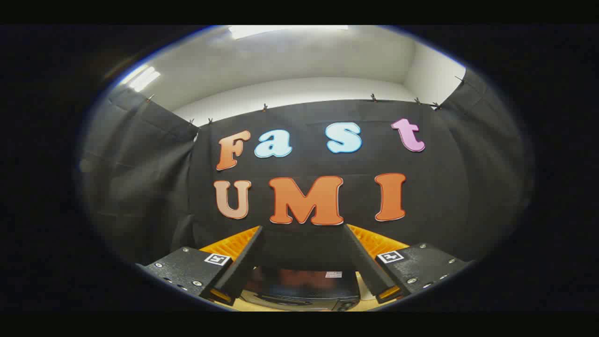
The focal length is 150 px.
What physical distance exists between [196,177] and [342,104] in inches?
49.00

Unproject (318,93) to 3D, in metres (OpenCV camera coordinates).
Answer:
(0.231, -1.379, 1.978)

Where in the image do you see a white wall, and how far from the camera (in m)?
(300, 89), 2.022 m

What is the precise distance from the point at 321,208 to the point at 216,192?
71.0 cm

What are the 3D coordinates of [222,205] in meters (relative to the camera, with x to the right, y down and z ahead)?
(-0.540, 0.232, 0.899)

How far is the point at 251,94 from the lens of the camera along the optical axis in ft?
6.787

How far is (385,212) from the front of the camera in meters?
0.680

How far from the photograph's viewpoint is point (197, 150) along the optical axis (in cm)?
107.6

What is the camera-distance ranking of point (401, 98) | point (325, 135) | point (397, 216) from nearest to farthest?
point (397, 216)
point (325, 135)
point (401, 98)

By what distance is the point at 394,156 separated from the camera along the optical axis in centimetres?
74.3

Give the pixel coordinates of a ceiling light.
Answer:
(262, 29)

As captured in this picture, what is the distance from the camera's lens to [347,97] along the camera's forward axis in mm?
1938

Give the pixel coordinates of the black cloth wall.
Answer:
(140, 187)

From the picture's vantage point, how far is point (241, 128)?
102.5cm

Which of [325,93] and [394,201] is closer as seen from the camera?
[394,201]

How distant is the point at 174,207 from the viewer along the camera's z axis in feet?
2.828

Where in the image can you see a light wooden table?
[238,305]

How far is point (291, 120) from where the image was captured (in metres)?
0.943

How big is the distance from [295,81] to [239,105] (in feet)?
3.321

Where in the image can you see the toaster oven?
[301, 289]

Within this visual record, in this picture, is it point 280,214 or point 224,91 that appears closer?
point 280,214

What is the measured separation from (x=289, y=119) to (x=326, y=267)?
3.452 ft
